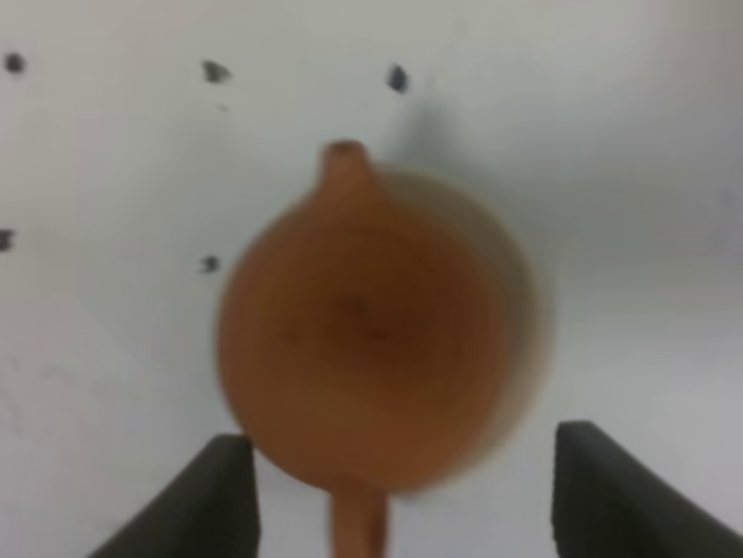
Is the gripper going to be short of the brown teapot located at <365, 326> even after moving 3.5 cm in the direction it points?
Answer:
Yes.
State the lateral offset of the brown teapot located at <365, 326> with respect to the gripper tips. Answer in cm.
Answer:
0.3 cm left.
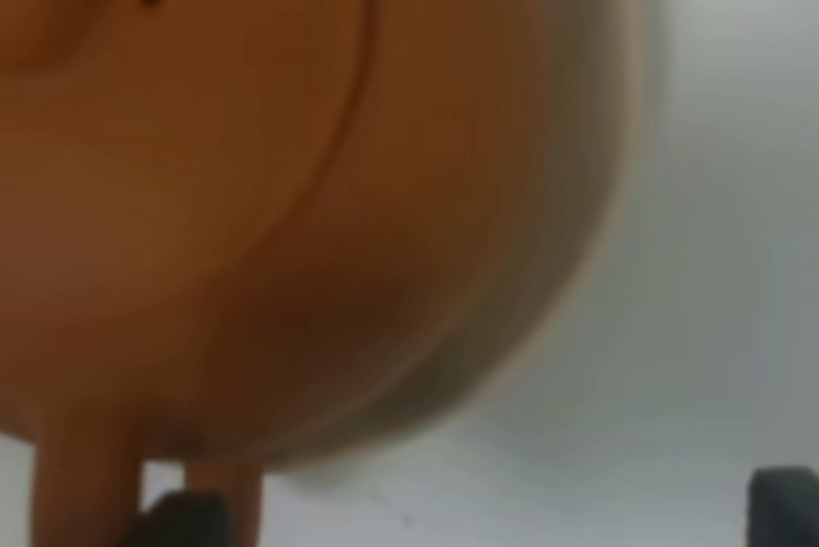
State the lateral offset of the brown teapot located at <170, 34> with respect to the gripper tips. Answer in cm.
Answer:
2.6 cm left.
